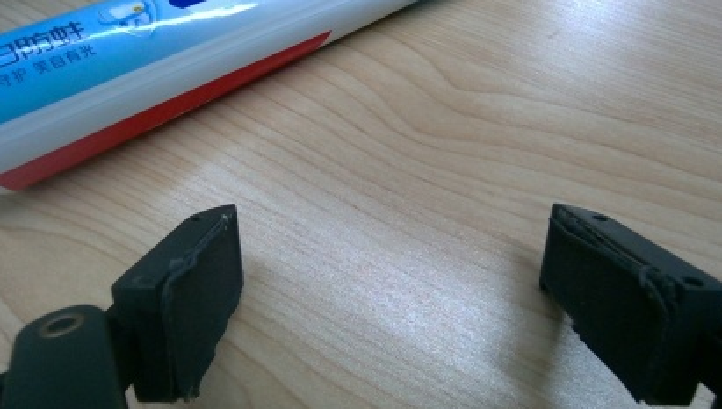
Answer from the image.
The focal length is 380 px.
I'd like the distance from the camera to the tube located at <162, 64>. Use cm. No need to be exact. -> I'd say 11 centimeters.
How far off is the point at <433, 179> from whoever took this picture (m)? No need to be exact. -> Close to 0.12 meters.
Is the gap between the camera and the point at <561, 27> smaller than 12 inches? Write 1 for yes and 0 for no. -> 1
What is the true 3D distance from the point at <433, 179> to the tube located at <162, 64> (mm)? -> 87 millimeters
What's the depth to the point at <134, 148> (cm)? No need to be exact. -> Looks like 13 centimeters.
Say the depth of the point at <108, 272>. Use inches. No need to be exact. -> 4 inches, roughly.
